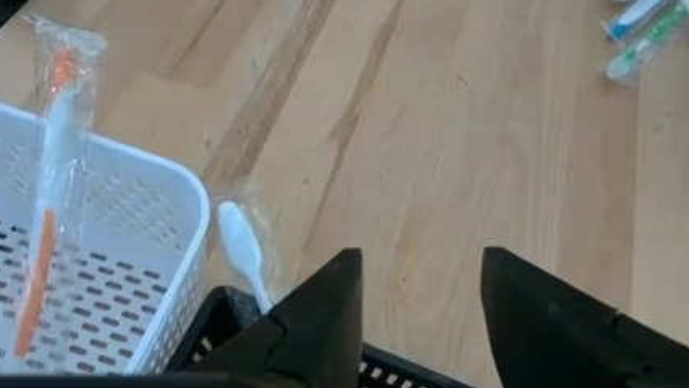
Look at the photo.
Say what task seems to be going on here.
sorting wrapped items into baskets
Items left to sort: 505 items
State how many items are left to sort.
505 items
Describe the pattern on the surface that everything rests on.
streaky wood grain
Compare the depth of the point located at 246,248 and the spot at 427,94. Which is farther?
It would be the spot at 427,94.
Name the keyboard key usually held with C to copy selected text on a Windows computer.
Ctrl
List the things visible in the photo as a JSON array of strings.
["white perforated basket", "black perforated basket", "orange and white item in clear wrapper", "white item with a rounded end in clear wrapper", "blue and white wrapped item", "green and white wrapped item", "wooden surface", "black gripper fingers"]
